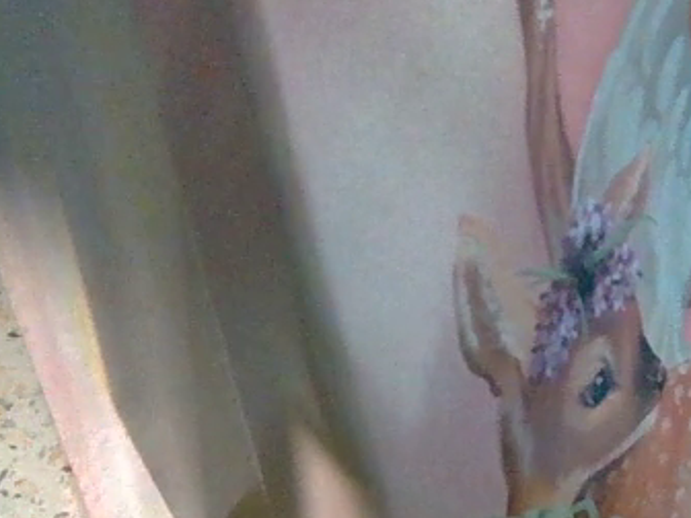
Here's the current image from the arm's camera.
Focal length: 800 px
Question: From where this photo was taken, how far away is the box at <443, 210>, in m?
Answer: The camera is 0.058 meters from the box at <443, 210>.

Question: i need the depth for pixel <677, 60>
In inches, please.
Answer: Roughly 3.0 inches from the viewpoint.

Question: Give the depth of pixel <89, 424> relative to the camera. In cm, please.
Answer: The depth is 12.2 centimeters.

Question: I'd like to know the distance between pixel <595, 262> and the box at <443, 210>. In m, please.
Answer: I'd say 0.019 meters.

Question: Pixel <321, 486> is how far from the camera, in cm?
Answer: It's 6.3 centimeters away.

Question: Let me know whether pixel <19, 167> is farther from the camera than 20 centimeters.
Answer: No.

